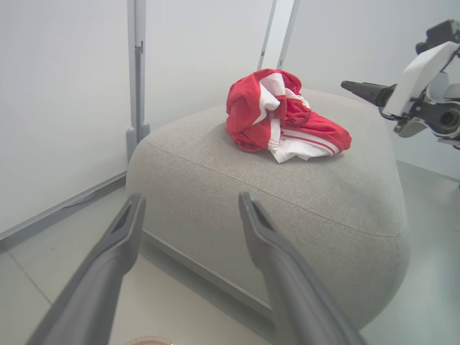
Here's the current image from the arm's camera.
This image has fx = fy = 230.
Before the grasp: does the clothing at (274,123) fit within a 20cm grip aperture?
Yep
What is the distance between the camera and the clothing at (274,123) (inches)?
It's about 16.9in away.
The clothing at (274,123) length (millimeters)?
191mm, roughly.
